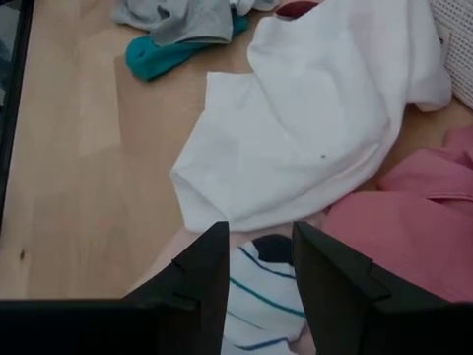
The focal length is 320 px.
How far ahead, along the approach direction, is the pink garment at pixel column 419, row 226 from the gripper fingers? No need to be exact.
=> 7 cm
how far left or right do the fingers have to go to be in line with the pink garment at pixel column 419, row 226
No need to be exact.
=> right by 10 cm
If the gripper moves 25 cm in the direction it points, is it still short of the white garment at pixel column 294, row 134, or not? Yes or no?
=> no
